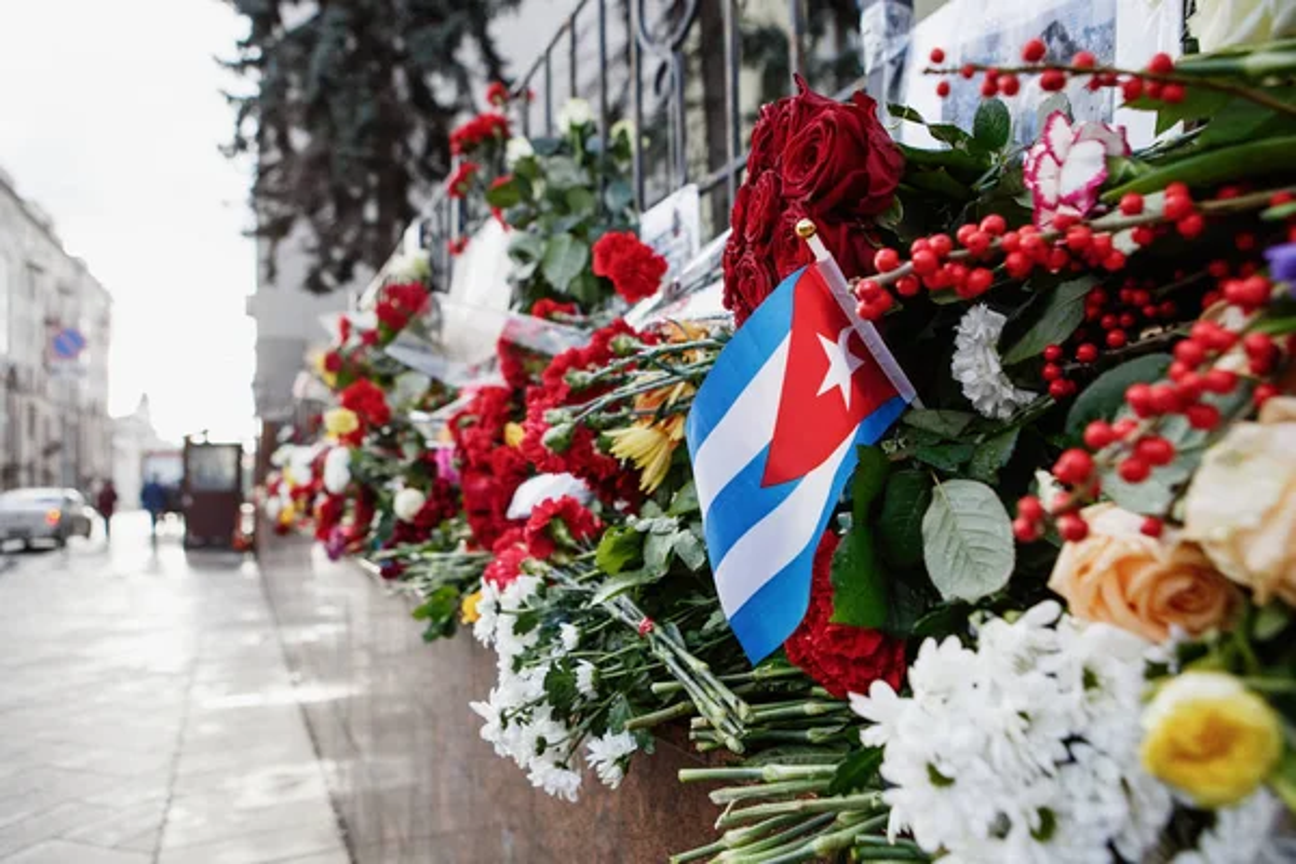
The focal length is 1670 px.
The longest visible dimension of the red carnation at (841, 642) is 7.5 centimeters.
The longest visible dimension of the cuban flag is 21.0 centimeters.
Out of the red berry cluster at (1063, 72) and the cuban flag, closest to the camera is the red berry cluster.
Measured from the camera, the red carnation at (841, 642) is 82.8 centimeters away.
